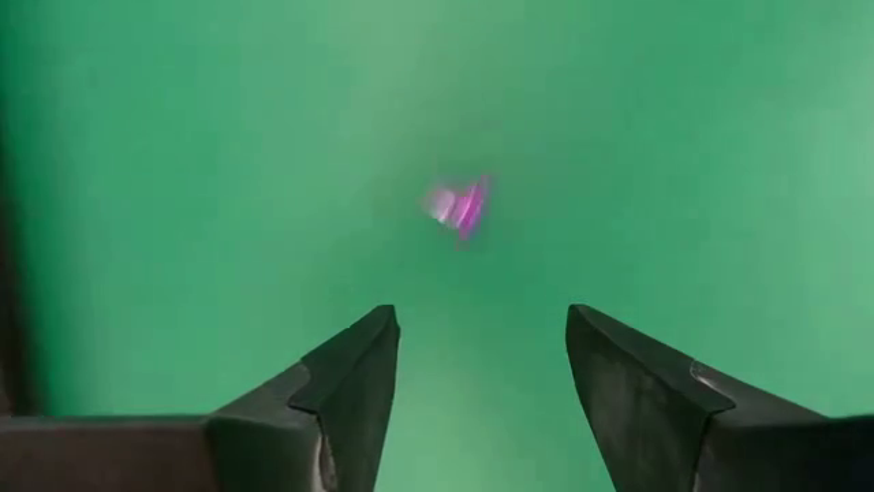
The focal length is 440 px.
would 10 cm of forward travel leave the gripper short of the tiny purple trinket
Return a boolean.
False
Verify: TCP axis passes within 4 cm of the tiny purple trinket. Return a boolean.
True
